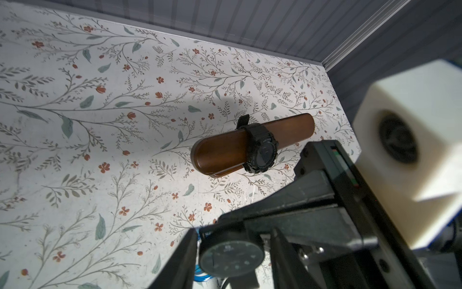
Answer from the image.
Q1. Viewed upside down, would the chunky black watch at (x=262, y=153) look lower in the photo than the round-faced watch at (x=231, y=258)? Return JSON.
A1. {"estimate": "yes"}

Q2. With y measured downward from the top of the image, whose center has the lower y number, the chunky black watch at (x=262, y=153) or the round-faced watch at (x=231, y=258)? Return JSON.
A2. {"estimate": "the chunky black watch"}

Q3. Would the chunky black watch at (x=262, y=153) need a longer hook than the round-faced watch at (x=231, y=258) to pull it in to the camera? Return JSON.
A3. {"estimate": "yes"}

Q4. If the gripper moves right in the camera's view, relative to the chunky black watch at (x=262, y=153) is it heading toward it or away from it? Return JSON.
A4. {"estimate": "toward it"}

